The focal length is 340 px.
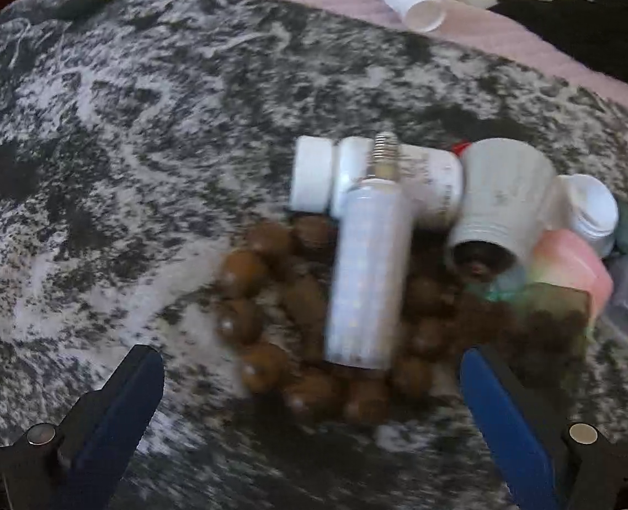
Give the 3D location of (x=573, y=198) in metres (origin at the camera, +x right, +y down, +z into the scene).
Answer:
(0.157, -0.031, 0.198)

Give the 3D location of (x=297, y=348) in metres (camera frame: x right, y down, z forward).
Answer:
(-0.006, 0.036, 0.150)

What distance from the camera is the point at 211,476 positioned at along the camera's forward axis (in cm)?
11.6

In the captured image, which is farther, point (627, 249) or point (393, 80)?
point (393, 80)

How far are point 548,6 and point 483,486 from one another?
580 millimetres

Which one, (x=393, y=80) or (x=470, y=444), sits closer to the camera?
(x=470, y=444)

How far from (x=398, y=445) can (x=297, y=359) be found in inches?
2.03

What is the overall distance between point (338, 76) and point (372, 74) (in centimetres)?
2.7

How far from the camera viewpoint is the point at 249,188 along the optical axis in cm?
18.6

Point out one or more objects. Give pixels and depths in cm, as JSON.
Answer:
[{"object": "pink-green box", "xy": [570, 267], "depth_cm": 17.6}, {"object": "white bulb housing", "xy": [507, 196], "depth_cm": 16.0}, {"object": "white LED corn bulb", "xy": [369, 267], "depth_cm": 13.8}, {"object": "white jar", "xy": [590, 207], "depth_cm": 19.7}, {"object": "white bottle", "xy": [419, 185], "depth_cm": 16.6}, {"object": "black-and-white blanket", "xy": [54, 168], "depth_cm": 17.3}]

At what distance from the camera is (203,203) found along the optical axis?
0.576 ft

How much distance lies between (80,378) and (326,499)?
10.0cm

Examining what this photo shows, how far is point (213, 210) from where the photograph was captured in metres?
0.174

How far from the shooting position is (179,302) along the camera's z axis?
0.487ft

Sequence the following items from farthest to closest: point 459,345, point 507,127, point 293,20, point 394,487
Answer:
point 293,20 > point 507,127 > point 459,345 > point 394,487

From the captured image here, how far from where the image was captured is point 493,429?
3.38 inches

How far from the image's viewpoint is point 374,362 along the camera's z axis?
0.135 metres

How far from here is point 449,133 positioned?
236mm
